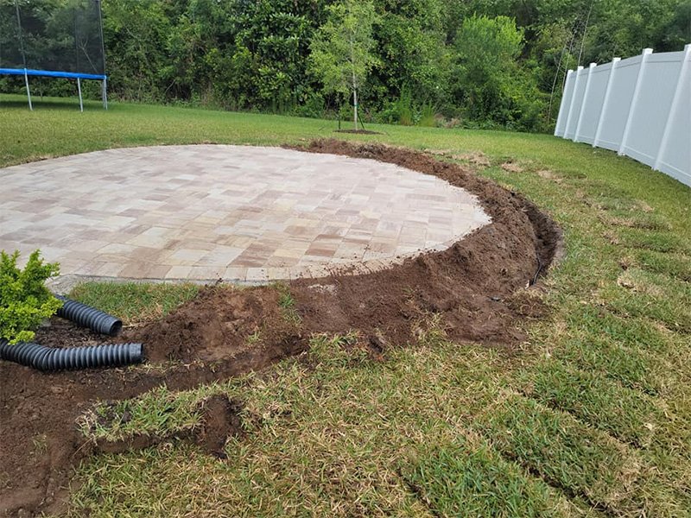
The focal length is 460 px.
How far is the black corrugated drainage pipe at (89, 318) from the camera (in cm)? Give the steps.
Opposite edges: (58, 296), (122, 324)
Actual size: about 33.7 cm
Size in the image = sqrt((122 - 58)^2 + (324 - 296)^2) = 70 px
Depth = focal length * actual size / size in the image = 460 * 33.7 / 70 = 221.5 cm
